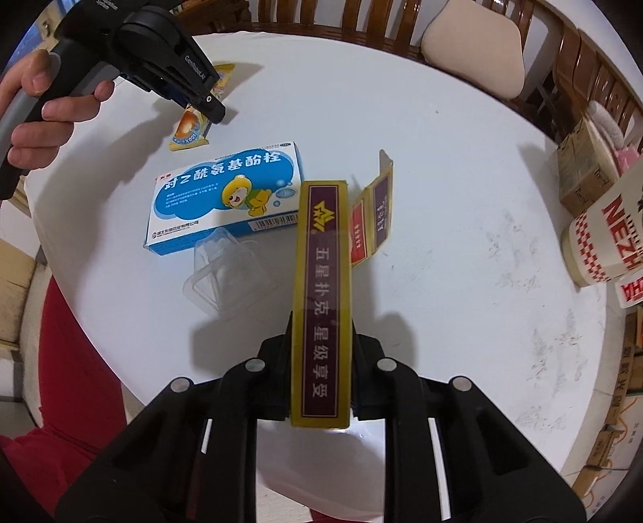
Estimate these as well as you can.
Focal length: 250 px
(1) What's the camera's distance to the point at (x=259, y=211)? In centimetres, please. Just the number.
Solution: 13.5
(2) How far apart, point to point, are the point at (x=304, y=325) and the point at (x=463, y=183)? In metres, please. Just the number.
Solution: 0.174
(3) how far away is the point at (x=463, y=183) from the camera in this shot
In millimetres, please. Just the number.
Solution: 171
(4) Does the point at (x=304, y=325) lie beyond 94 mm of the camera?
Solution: nope
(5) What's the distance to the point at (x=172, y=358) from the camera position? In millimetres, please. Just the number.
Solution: 127
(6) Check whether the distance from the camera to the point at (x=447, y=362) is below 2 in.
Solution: nope
